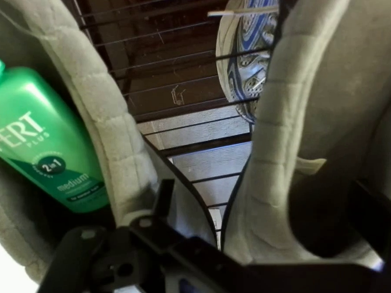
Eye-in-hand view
Could you figure out which of the spot at 28,208 and the green bottle near 31,136 is farther away? the spot at 28,208
how far away is the spot at 71,257 from the camera in this shot 96 mm
Say the depth of the spot at 94,172. 162 mm
Relative to the camera, is the spot at 18,144 farther off than the spot at 117,63? (yes/no) no
How far into the scene is the spot at 344,88, counting from the camera? 153 mm
I need the actual distance from the green bottle near 31,136 to the spot at 94,172, not the on-screen one. 36 mm
130 mm — is the spot at 61,266 closer than that to the camera? (yes/no) yes
